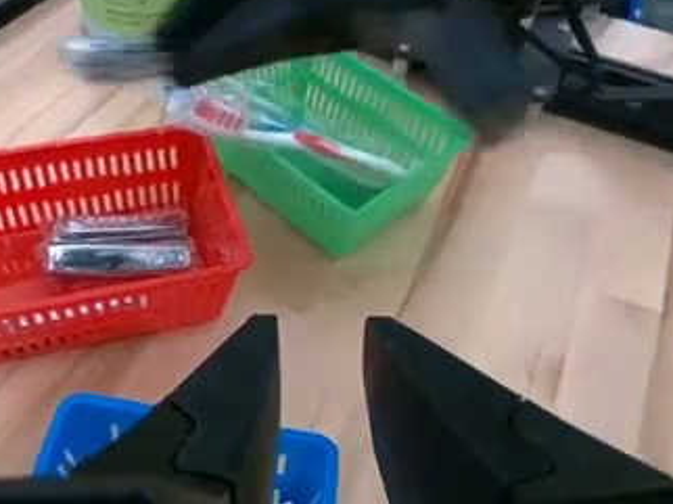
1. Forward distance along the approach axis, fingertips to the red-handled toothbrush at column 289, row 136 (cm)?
28.4
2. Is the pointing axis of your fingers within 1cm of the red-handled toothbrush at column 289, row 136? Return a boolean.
False
